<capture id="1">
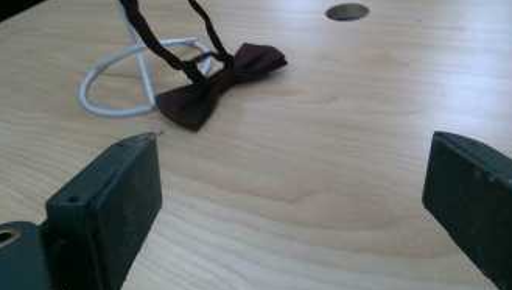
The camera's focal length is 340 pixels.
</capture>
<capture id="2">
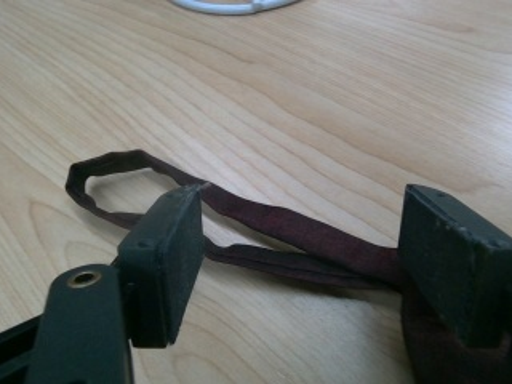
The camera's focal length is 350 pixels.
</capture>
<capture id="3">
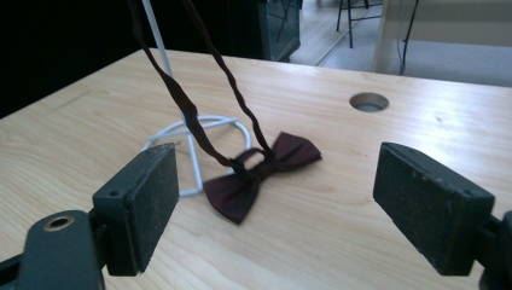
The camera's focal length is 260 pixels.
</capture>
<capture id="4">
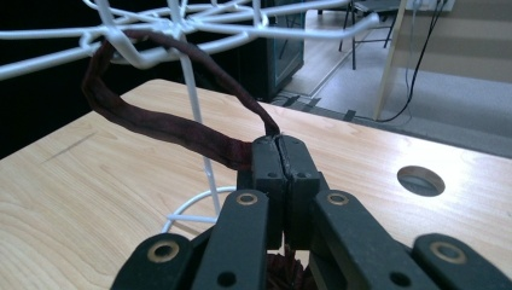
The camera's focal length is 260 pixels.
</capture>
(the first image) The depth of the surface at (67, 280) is 6.8 cm.
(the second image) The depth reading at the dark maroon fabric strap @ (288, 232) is 13.4 cm.
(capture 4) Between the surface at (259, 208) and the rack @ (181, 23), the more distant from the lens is the rack @ (181, 23).
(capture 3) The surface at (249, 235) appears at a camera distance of 22.2 cm.
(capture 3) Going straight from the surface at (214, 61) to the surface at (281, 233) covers 39.2 cm.
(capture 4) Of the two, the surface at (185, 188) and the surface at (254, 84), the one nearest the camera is the surface at (185, 188).
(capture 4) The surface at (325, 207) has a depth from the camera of 6.9 cm.
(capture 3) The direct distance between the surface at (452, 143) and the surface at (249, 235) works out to 23.0 cm.
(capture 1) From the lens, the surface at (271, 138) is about 25.3 cm away.
